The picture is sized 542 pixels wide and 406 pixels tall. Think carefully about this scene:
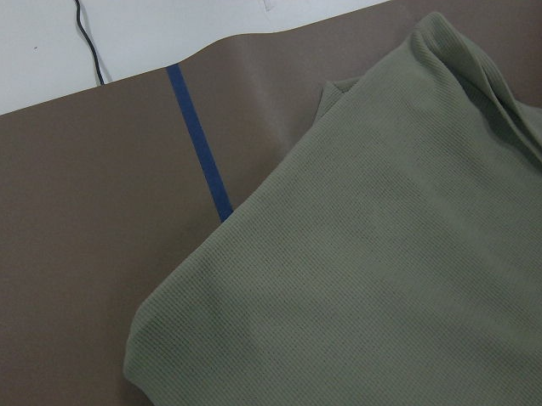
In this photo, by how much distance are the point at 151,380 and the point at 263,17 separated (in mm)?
410

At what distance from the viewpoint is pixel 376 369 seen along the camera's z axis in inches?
9.26

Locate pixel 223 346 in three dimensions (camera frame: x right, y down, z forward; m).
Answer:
(-0.029, 0.086, 0.237)

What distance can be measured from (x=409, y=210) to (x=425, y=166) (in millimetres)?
38

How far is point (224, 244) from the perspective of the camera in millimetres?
246

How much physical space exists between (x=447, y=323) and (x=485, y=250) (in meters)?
0.057

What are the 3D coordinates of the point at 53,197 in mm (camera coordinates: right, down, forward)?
(-152, -4, 275)

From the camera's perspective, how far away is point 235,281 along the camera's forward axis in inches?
9.61

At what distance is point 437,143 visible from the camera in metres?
0.294

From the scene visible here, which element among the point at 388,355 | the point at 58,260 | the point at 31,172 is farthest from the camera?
the point at 31,172

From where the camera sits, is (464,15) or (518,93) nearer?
(518,93)

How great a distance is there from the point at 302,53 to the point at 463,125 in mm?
136

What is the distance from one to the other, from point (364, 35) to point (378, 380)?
0.263 metres

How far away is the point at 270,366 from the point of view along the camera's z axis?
23.6 centimetres

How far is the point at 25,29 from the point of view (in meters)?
0.461

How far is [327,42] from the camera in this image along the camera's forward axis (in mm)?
326

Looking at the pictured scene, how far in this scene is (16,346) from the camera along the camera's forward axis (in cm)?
24.0

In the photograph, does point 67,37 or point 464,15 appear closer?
point 464,15

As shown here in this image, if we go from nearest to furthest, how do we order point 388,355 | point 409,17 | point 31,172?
point 388,355, point 31,172, point 409,17

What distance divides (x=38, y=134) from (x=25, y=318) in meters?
0.133

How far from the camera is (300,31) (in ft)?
1.081

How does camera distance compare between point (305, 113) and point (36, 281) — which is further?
point (305, 113)

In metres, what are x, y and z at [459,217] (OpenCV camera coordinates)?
(0.129, 0.010, 0.271)
